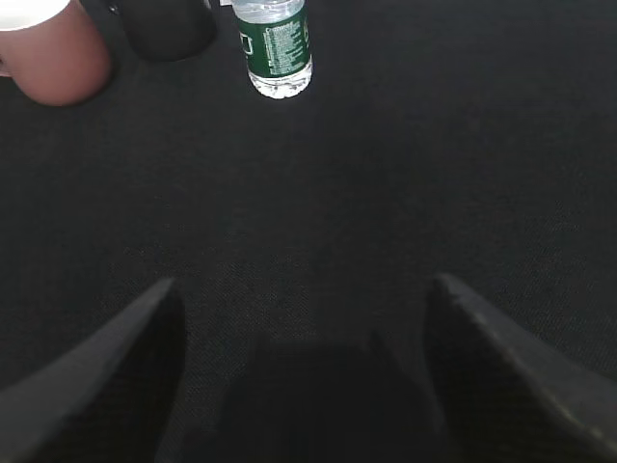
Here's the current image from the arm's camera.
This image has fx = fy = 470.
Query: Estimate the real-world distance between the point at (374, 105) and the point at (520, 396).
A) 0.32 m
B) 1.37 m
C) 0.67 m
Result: A)
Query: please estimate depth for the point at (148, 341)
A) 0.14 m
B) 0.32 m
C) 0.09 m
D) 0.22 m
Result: C)
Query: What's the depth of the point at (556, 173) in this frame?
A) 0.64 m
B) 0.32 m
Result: B)
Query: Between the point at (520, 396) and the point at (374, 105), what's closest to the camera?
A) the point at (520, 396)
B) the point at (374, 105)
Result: A)
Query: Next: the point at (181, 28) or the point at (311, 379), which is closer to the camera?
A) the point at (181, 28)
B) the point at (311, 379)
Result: B)
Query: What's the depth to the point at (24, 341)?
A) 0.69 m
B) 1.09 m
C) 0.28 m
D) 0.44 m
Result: C)
